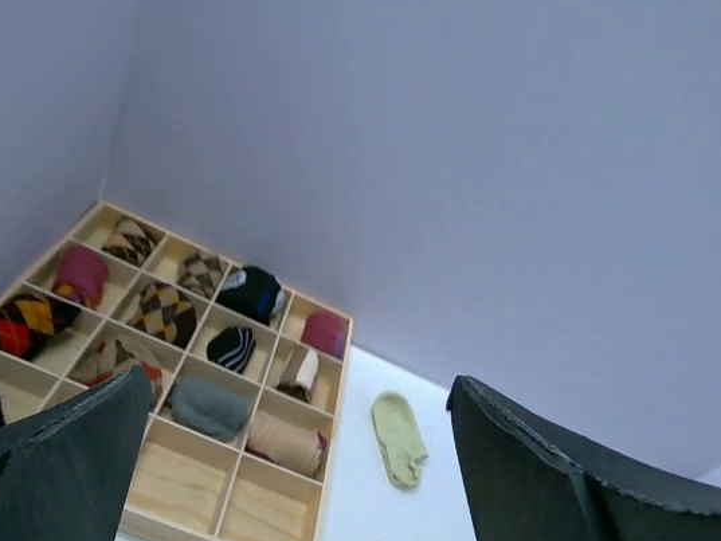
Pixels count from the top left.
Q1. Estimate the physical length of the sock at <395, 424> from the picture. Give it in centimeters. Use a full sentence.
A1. The real-world length of the sock at <395, 424> comes to approximately 15.2 centimeters.

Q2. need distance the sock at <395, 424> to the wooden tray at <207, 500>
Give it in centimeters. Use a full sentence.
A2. The estimated distance from the wooden tray at <207, 500> to the sock at <395, 424> is 32.4 centimeters.

